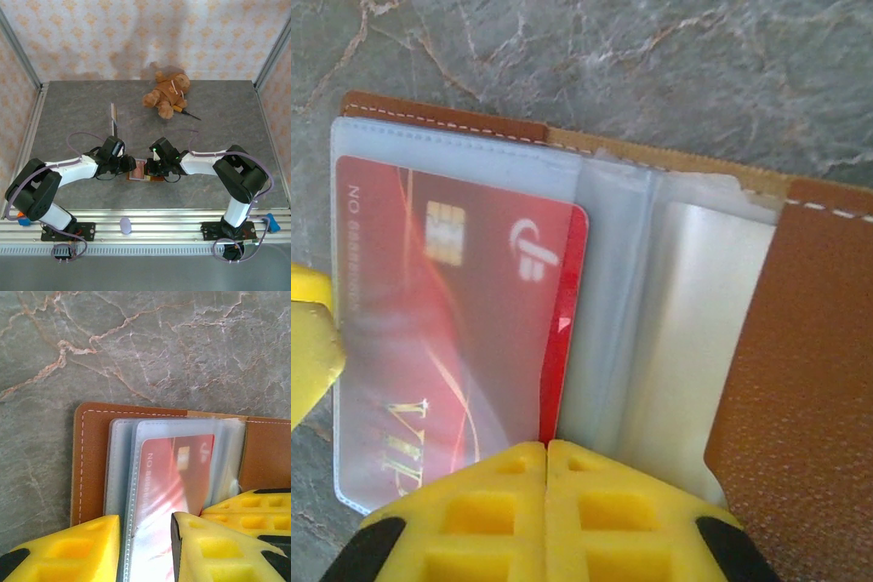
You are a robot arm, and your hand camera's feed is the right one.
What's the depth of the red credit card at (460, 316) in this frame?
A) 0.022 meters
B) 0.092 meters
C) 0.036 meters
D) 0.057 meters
B
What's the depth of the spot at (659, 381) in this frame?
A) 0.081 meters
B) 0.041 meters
A
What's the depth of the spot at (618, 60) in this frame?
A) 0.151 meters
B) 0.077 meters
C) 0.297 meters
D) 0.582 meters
B
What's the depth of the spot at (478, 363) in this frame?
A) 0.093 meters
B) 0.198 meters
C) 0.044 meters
A
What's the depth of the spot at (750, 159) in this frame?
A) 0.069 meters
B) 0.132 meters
A
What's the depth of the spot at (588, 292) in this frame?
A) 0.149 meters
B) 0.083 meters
B
